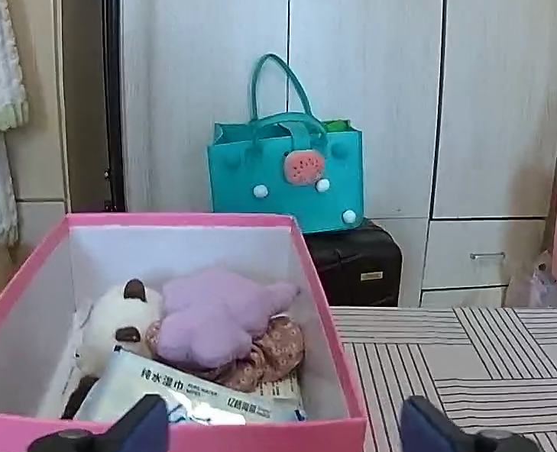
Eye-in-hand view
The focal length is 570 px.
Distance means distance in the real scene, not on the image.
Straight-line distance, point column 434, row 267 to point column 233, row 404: 115 centimeters.
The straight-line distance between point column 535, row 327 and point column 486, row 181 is 85 centimeters.
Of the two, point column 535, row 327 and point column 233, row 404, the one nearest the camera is point column 233, row 404.
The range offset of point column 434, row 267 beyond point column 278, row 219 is 91 centimeters.
